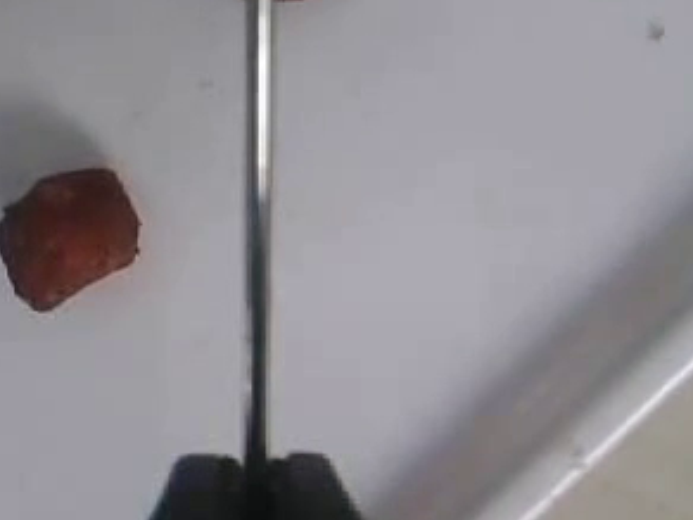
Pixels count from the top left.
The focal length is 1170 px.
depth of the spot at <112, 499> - 9 inches
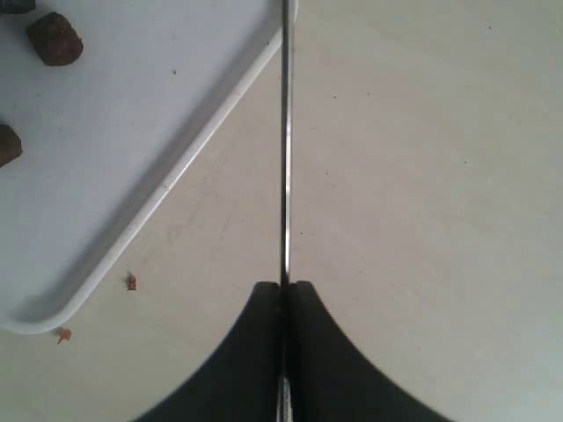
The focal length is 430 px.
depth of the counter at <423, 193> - 11 inches
